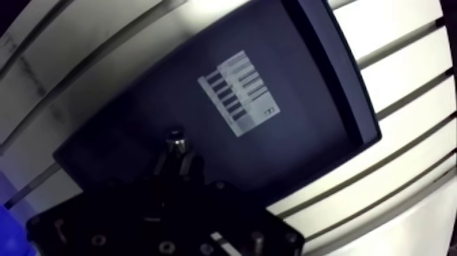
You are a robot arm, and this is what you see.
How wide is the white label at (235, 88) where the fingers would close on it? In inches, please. approx. 1.4 inches
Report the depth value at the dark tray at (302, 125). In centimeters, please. approx. 18.4 centimeters
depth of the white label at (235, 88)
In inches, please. approx. 6.7 inches
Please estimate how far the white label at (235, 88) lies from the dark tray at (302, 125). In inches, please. approx. 2.2 inches
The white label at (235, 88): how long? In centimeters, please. approx. 5.0 centimeters
